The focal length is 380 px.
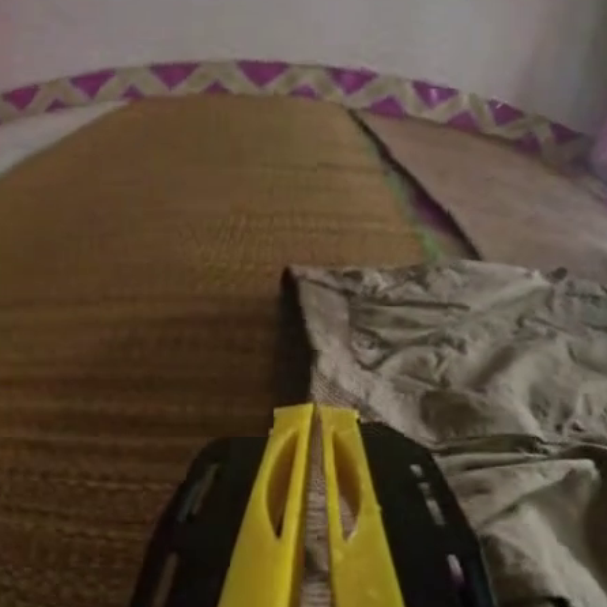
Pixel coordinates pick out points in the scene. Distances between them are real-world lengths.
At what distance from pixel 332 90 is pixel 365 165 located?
1.086 meters

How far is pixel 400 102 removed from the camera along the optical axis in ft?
5.732

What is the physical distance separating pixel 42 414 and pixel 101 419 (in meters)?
0.055

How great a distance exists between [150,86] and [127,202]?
1354mm

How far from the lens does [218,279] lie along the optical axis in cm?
42.5

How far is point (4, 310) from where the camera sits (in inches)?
14.24

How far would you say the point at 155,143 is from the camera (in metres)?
0.897

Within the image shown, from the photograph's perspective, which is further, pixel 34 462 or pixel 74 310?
pixel 74 310

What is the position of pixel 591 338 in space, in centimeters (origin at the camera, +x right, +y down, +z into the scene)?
(35.9, 2.3, 40.1)

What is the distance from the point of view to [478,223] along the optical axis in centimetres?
70.9

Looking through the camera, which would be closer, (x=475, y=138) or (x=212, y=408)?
(x=212, y=408)

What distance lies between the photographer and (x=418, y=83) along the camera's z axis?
1.708 m

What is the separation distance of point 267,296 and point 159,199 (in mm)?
321

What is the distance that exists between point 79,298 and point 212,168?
445 millimetres

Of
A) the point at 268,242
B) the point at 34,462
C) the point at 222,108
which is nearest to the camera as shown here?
the point at 34,462

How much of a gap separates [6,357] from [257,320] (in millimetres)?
251

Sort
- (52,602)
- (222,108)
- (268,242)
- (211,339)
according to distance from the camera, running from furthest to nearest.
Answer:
(222,108) > (268,242) > (211,339) > (52,602)

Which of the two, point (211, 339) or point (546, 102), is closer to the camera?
point (211, 339)

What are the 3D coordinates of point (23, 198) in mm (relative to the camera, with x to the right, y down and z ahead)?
(-534, -235, 637)

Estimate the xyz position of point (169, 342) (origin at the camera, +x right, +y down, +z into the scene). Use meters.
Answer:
(-0.121, 0.031, 0.335)

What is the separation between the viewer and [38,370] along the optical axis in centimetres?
29.5

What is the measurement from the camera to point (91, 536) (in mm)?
188

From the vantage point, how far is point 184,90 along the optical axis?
1.611 metres
